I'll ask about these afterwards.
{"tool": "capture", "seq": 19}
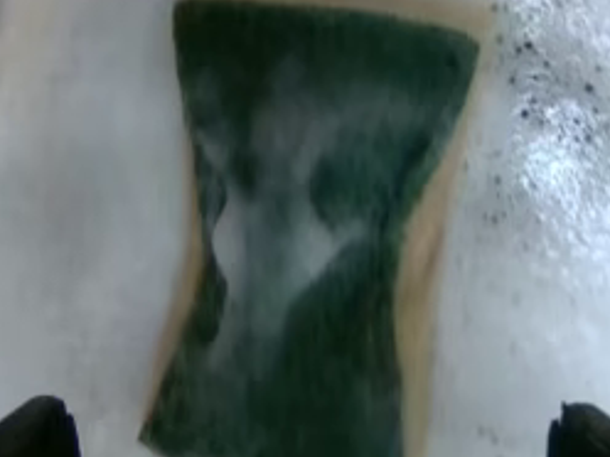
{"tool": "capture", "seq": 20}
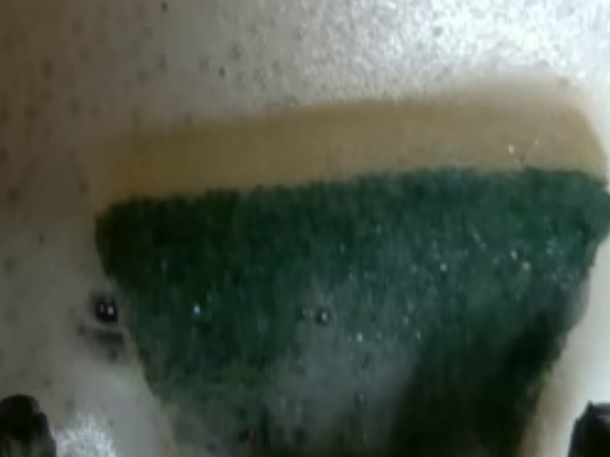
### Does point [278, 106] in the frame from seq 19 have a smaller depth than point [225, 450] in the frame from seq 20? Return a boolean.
false

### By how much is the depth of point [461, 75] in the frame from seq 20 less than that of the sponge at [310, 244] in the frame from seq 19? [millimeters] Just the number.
43

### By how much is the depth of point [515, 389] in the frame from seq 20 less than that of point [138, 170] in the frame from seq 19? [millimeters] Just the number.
64

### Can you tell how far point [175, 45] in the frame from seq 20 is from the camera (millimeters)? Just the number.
91

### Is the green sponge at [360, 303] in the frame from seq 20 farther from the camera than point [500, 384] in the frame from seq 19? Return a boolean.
false

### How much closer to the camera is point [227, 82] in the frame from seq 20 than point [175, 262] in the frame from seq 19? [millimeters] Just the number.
71

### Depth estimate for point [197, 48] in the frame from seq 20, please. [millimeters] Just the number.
92

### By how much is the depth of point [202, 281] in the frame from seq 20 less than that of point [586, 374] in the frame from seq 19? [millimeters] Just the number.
71

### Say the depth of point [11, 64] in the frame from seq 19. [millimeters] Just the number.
163

